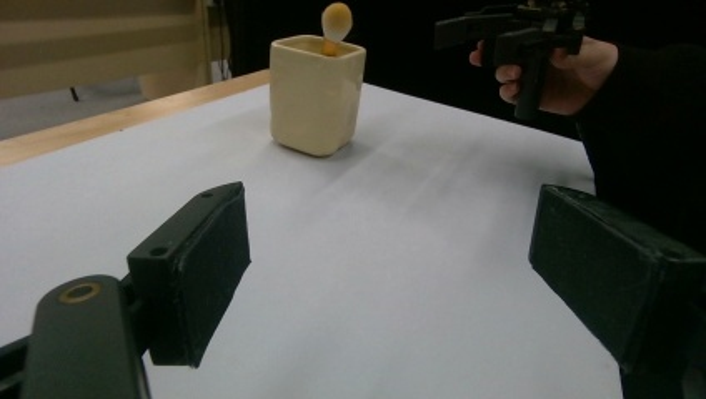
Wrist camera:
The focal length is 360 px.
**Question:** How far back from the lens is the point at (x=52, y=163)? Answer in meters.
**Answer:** 0.334 m

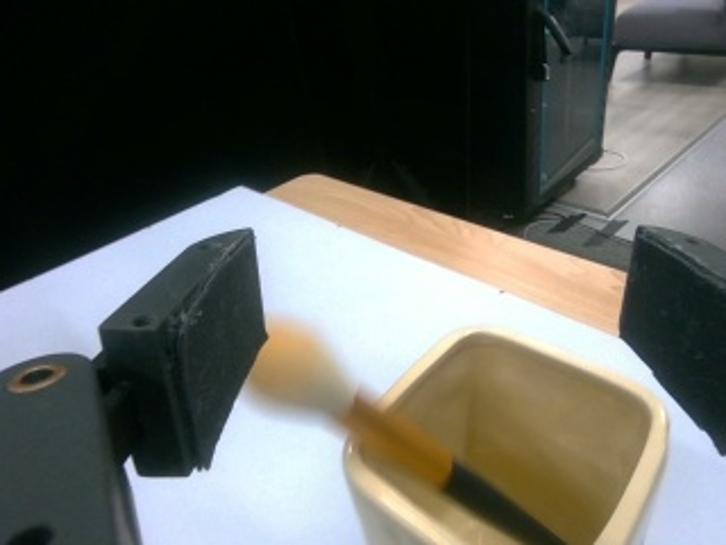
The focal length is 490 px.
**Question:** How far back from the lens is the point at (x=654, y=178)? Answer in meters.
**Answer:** 1.807 m

